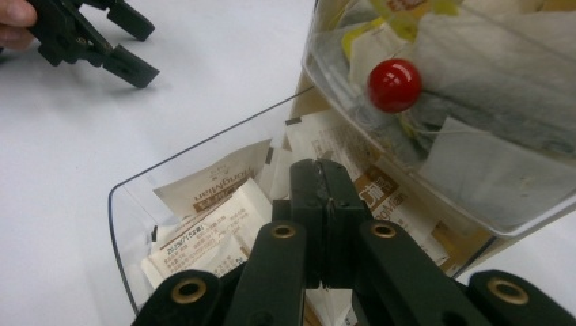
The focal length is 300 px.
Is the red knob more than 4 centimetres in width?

no

